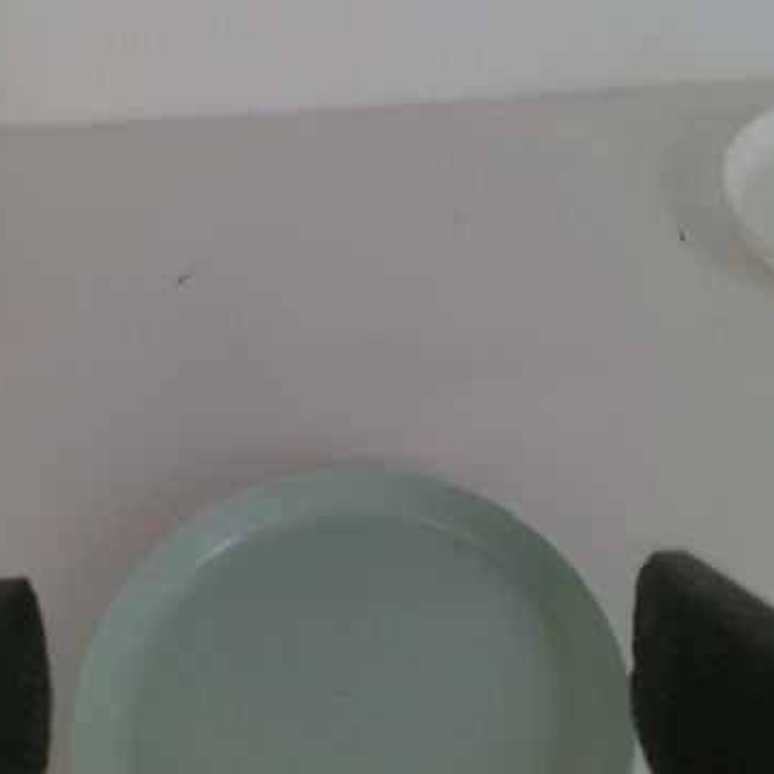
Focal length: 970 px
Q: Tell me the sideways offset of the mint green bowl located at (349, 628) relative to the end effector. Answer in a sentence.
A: The left/right displacement of the mint green bowl located at (349, 628) relative to the tool tip is 0.3 inches to the right.
